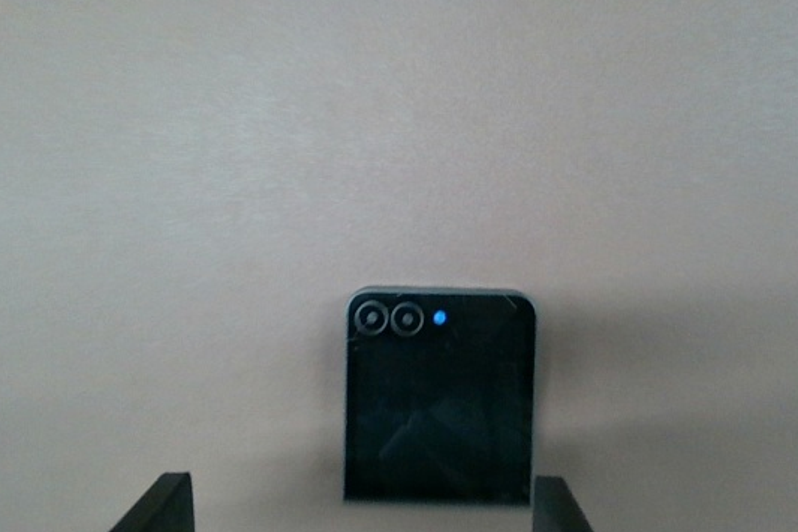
| the phone near (440, 360) width estimate | 7 cm |
